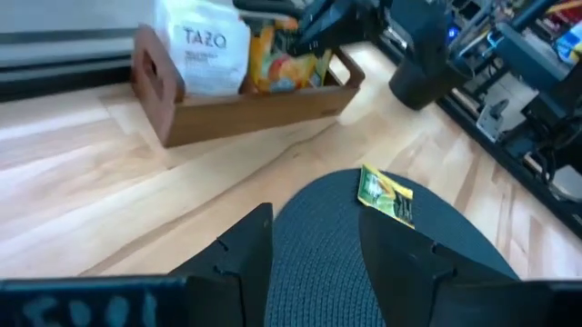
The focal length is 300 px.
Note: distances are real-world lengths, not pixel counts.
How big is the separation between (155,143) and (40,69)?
0.307 ft

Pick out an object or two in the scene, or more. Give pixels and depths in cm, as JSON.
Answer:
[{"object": "little tray", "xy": [246, 109], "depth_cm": 26.6}]

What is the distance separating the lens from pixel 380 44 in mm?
636

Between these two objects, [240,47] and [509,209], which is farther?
[509,209]

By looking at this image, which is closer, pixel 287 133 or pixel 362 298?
pixel 362 298

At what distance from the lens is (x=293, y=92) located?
0.297m

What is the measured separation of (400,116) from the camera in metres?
0.492

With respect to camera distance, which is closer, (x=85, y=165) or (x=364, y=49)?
(x=85, y=165)

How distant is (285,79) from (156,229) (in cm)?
19.0

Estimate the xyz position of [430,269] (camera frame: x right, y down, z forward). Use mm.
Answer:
(30, 22, 63)

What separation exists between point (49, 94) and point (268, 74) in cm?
17.9

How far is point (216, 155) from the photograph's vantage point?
0.864 ft

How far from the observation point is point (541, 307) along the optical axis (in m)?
0.039

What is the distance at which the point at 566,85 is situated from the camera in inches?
18.91

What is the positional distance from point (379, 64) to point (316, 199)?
0.408 m

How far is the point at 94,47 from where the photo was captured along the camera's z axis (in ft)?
0.821

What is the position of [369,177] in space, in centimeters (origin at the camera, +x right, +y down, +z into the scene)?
(8.7, 1.3, 33.8)

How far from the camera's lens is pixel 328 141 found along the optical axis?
356mm
